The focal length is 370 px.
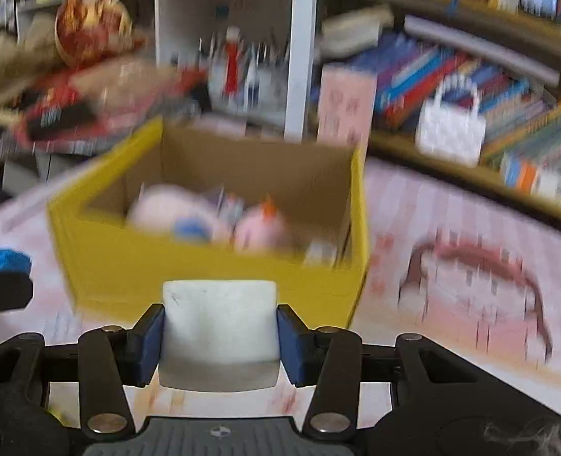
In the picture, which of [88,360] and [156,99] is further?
[156,99]

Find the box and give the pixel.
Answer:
[212,272]

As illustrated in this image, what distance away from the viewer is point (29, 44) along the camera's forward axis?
829 millimetres

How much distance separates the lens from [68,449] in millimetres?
44

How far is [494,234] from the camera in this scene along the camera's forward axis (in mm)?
530

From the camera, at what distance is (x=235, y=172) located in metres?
0.453

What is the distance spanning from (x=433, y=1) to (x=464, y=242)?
448mm

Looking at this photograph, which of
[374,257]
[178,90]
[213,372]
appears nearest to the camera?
[213,372]

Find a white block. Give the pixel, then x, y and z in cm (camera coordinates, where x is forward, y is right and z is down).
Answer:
(220, 333), at (13.3, -2.1, 3.8)

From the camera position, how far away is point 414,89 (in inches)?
26.41

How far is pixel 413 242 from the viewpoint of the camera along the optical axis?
485 millimetres

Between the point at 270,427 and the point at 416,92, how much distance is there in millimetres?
730

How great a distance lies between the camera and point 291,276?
0.816ft

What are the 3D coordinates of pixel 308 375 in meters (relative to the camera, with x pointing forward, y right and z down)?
(0.099, 0.009, 0.040)

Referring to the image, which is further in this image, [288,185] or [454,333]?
[288,185]

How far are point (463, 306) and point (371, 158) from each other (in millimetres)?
375

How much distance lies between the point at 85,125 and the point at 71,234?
466mm

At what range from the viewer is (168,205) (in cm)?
36.0

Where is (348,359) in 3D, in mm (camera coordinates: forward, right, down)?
(84, 17, 30)
